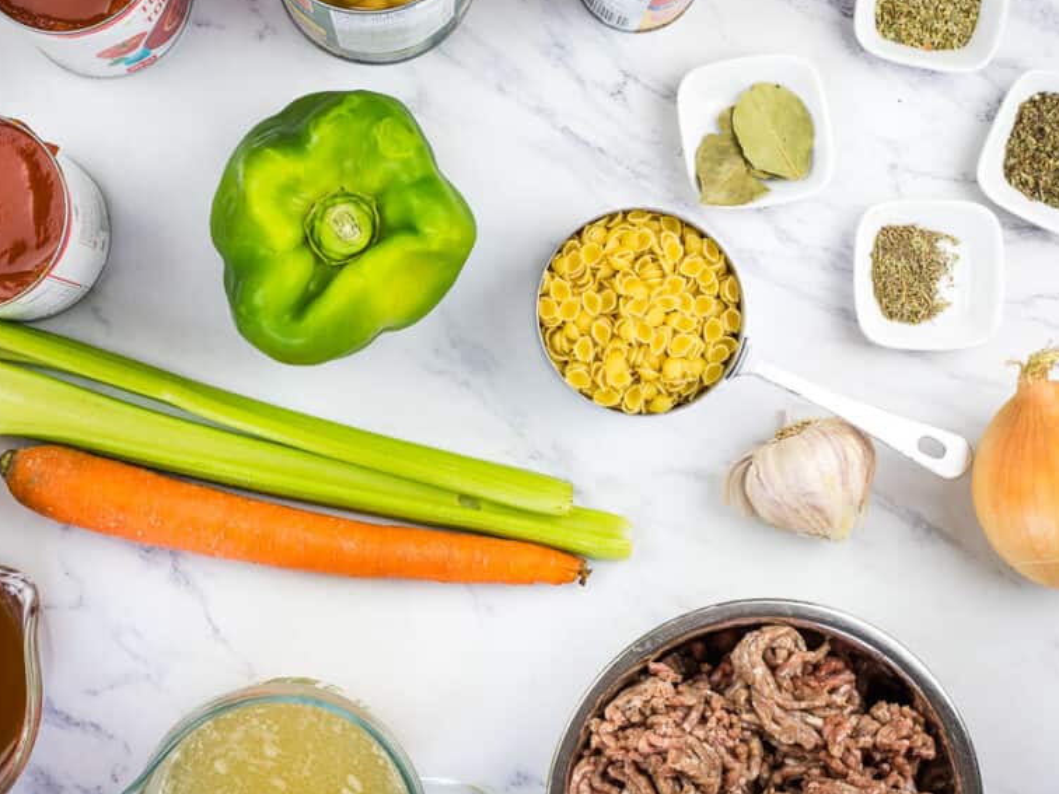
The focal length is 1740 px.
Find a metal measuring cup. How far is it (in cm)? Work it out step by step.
Location: (853, 409)
Endpoints: (561, 241), (965, 469)
Apparent span = sqrt((965 - 561)**2 + (469 - 241)**2) = 464 px
Actual span ~ 17.1 cm
Depth = focal length * actual span / apparent span = 1740 * 17.1 / 464 = 64.1 cm
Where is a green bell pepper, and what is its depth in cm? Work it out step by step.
Location: (338, 226)
Endpoints: (278, 357), (392, 100)
Apparent span = sqrt((392 - 278)**2 + (357 - 100)**2) = 281 px
Actual span ~ 9.9 cm
Depth = focal length * actual span / apparent span = 1740 * 9.9 / 281 = 61.3 cm
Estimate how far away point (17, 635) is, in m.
0.621
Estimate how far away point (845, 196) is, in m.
0.669
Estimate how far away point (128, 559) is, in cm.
66.3
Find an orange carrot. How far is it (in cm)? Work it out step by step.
Location: (261, 524)
Endpoints: (3, 476), (584, 580)
Apparent span = sqrt((584 - 3)**2 + (580 - 476)**2) = 590 px
Actual span ~ 22.1 cm
Depth = focal length * actual span / apparent span = 1740 * 22.1 / 590 = 65.2 cm
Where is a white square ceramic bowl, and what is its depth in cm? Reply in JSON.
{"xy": [988, 10], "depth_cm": 66.0}
